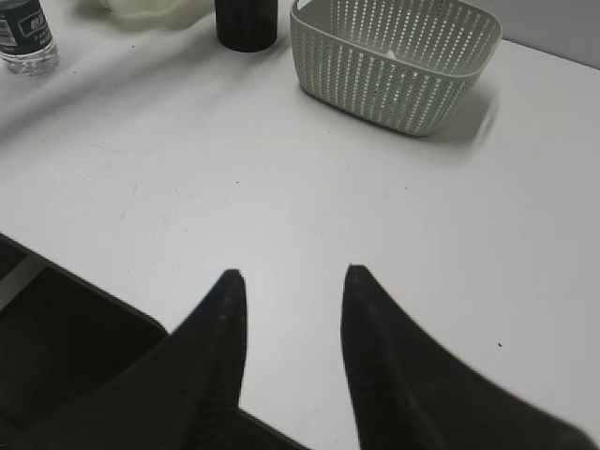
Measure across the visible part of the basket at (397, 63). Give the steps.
True size ≈ 19.5 cm
Edges: (295, 67), (483, 67)
Size in the image = 483 - 295 = 188 px
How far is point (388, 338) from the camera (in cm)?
8.5
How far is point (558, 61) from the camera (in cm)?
61.1
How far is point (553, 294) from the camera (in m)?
0.388
